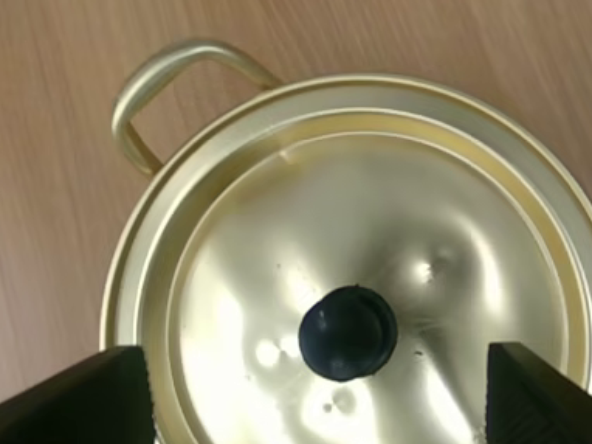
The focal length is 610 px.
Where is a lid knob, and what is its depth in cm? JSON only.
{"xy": [349, 329], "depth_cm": 16.5}
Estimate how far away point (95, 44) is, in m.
0.294
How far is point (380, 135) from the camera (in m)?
0.204
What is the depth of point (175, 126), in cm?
28.4
